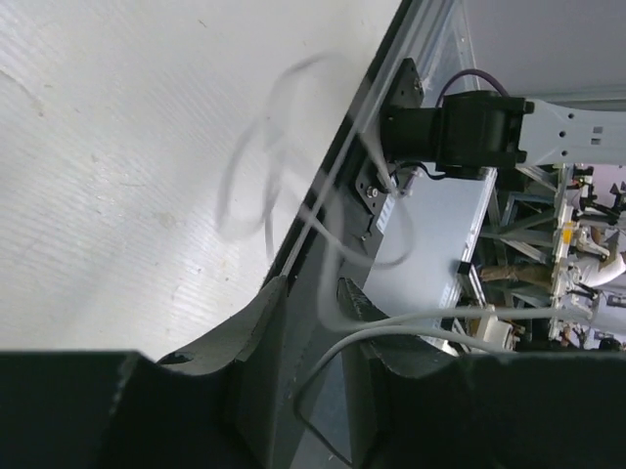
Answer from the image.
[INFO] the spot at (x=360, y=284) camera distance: 479 millimeters
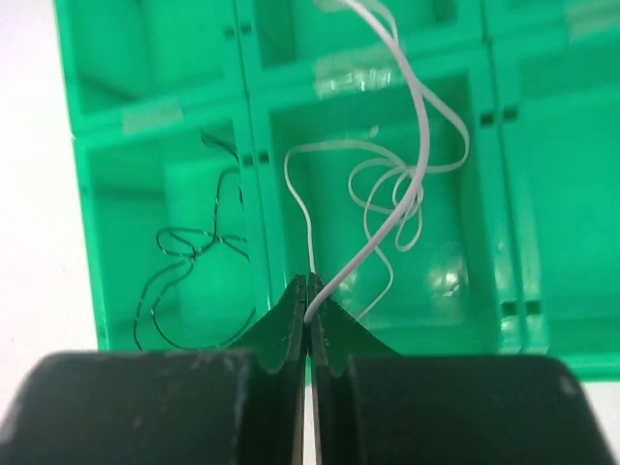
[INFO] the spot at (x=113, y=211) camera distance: 243 millimeters
